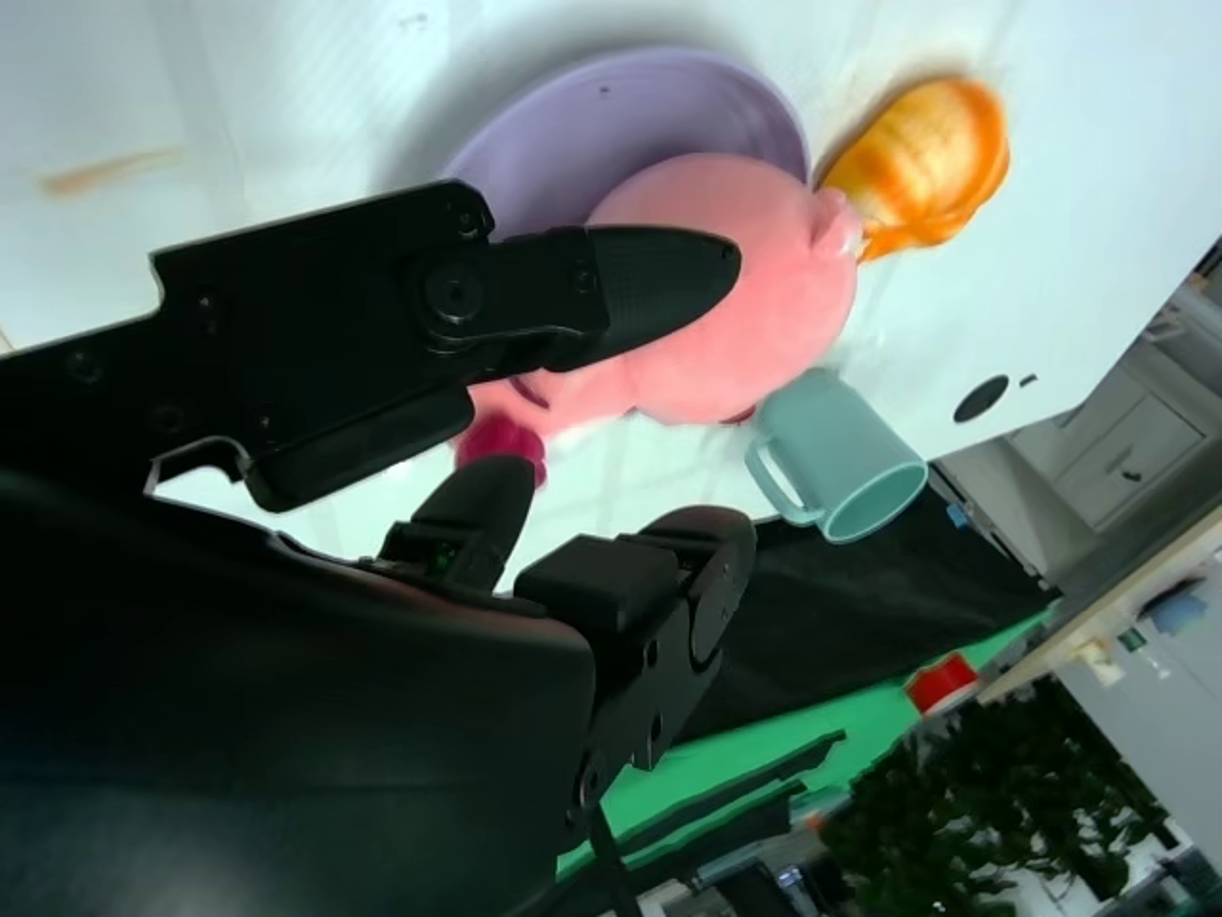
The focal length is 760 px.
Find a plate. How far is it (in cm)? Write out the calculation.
Location: (631, 115)
Opposite edges: (444, 166), (788, 101)
Apparent span = sqrt((788 - 444)^2 + (166 - 101)^2) = 350 px
Real span: about 13.9 cm
Depth = focal length * real span / apparent span = 760 * 13.9 / 350 = 30.2 cm
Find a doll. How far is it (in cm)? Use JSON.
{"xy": [736, 325], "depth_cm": 26.8}
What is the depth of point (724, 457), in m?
0.55
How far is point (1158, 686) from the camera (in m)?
1.78
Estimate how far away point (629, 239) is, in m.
0.10
